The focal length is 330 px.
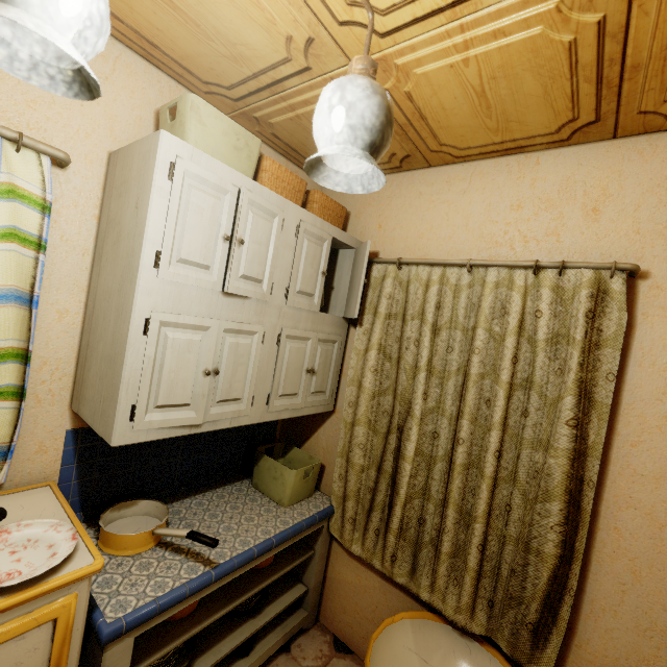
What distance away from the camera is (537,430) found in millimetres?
1442

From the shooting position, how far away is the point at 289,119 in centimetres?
174

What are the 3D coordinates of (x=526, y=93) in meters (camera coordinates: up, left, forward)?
(0.93, -0.75, 1.29)

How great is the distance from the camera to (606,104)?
128 cm

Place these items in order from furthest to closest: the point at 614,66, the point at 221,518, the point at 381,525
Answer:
1. the point at 381,525
2. the point at 221,518
3. the point at 614,66

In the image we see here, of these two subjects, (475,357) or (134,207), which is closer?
(134,207)

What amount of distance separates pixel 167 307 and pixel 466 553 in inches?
68.5

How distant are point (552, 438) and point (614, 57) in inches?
53.3

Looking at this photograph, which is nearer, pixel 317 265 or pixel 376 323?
pixel 317 265

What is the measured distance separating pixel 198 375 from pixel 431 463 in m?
1.24

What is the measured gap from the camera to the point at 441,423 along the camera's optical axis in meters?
1.74

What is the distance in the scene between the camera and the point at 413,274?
188 cm

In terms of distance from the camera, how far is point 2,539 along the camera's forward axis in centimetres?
105

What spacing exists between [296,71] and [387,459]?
194 cm

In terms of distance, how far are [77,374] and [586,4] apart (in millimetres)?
2184

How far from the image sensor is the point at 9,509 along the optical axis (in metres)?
1.21

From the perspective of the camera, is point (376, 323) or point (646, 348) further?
point (376, 323)

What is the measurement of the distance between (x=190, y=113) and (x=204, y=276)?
63 cm

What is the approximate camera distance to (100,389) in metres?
1.27

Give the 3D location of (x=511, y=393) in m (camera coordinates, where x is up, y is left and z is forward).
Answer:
(-0.27, -0.81, 1.52)

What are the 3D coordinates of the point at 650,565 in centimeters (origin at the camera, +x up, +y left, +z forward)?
(-89, -122, 128)

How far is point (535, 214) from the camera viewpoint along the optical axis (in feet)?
5.31

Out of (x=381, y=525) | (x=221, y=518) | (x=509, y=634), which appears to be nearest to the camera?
(x=509, y=634)
